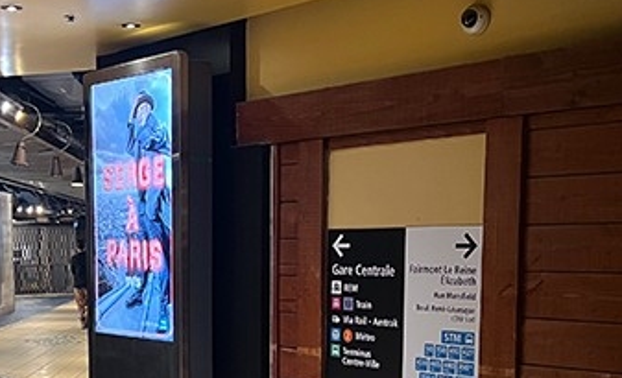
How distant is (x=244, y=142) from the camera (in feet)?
15.4

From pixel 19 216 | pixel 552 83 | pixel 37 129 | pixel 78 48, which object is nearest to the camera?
pixel 552 83

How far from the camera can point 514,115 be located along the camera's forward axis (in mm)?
3767

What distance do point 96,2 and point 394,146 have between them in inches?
67.9

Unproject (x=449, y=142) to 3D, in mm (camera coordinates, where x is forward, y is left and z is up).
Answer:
(4021, -636, 208)

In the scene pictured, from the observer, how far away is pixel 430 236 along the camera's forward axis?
4.07m

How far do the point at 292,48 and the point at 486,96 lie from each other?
4.03ft

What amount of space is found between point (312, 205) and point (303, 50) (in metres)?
0.85

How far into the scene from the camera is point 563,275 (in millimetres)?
3661

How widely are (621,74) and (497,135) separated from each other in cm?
55

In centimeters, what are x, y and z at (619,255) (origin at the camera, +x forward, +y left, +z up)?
(353, -124, -28)

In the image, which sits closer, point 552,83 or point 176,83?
point 552,83

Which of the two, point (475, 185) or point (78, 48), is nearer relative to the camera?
point (475, 185)

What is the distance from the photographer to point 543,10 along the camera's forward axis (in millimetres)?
3807

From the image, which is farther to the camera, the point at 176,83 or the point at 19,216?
the point at 19,216

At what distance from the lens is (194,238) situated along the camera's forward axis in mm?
4579

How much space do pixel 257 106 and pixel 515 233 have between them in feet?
5.37

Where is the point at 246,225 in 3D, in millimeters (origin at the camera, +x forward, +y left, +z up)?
(4707, 382, -216)

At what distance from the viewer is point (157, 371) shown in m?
4.53

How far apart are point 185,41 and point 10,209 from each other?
51.5ft

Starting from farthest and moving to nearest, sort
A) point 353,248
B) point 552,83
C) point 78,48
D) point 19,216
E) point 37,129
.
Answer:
point 19,216, point 37,129, point 78,48, point 353,248, point 552,83

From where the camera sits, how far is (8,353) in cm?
1141

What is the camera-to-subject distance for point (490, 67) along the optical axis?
151 inches
